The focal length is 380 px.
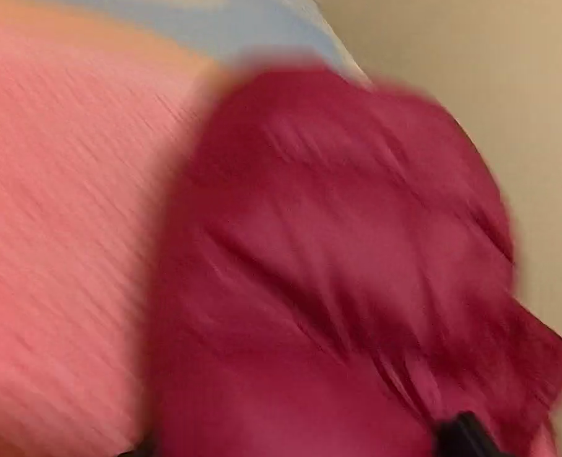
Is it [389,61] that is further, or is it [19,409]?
[389,61]

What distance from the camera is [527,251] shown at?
3.660 ft

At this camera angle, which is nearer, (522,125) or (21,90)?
(21,90)

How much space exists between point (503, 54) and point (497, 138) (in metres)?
0.347

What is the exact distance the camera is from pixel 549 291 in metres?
1.055

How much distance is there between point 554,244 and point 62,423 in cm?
136.9

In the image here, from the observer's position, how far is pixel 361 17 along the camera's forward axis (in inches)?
61.22

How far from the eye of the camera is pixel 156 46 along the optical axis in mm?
229

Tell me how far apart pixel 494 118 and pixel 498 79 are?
161mm

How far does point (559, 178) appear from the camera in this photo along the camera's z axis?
104.2 centimetres

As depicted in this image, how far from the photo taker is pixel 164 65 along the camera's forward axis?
223 millimetres

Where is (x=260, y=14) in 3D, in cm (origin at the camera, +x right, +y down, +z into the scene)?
(-3.0, -26.8, 42.2)

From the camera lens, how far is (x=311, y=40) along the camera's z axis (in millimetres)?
511

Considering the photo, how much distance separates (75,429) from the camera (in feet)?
0.278

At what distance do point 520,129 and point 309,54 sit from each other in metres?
1.047

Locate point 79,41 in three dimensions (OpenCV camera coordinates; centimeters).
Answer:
(-11.2, -11.0, 17.5)

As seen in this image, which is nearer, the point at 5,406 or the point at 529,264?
the point at 5,406

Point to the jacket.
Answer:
[331, 288]
